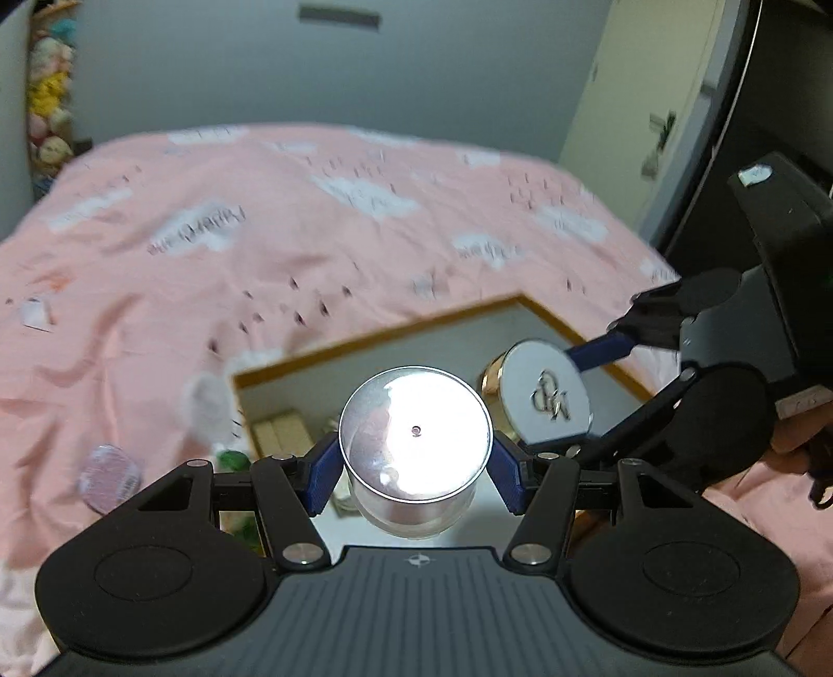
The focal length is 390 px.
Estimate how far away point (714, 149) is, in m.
1.43
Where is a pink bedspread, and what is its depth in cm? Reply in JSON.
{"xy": [177, 262], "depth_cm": 48.3}
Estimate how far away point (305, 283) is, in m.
0.52
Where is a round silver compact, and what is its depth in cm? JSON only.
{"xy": [415, 431], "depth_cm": 13.3}
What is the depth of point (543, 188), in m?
1.03
